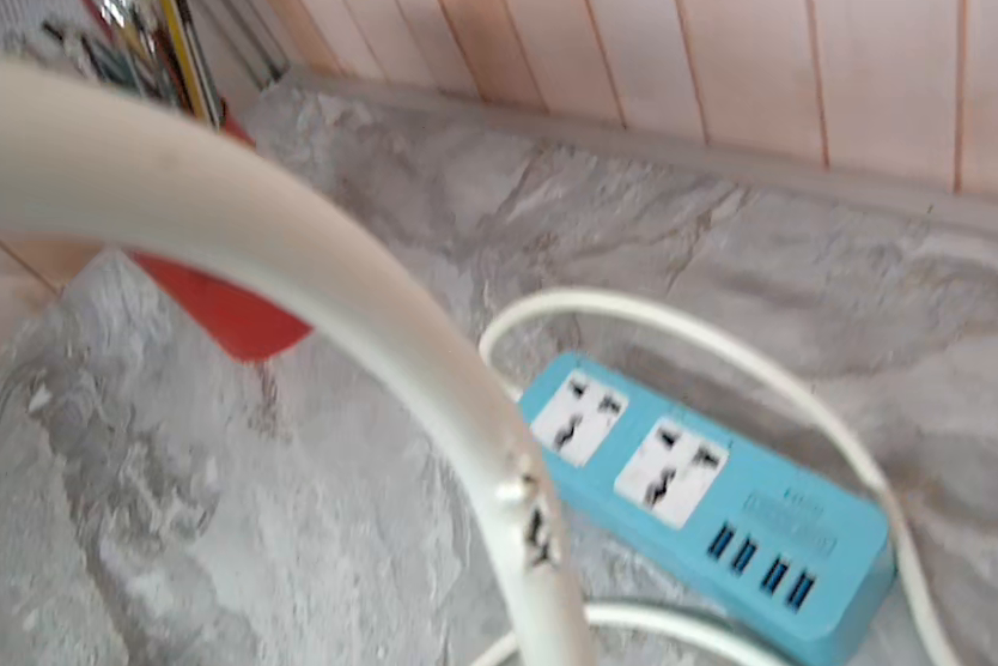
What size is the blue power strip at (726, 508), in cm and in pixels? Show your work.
Actual size ≈ 16.5 cm
Opposite edges: (537, 378), (875, 610)
Size in the image = sqrt((875 - 537)^2 + (610 - 378)^2) = 410 px
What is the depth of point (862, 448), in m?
0.305
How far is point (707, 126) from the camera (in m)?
0.487
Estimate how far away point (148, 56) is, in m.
0.400
